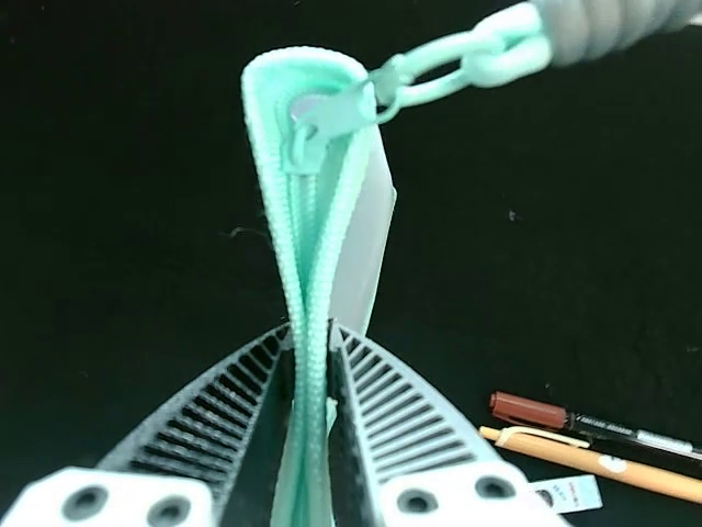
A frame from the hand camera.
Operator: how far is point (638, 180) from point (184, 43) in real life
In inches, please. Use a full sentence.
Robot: A straight line from point (184, 43) to point (638, 180) would be 12.4 inches long.
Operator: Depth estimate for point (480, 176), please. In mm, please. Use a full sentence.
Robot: Point (480, 176) sits 318 millimetres from the camera.
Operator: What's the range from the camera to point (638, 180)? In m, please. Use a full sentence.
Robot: Point (638, 180) is at a depth of 0.318 metres.
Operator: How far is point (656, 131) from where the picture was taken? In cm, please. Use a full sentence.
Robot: From the viewpoint of this photo, point (656, 131) is 32.7 centimetres away.
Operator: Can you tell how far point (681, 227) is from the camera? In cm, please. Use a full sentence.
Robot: The camera sees point (681, 227) at a depth of 30.9 centimetres.
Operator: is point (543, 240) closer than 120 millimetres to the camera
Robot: No
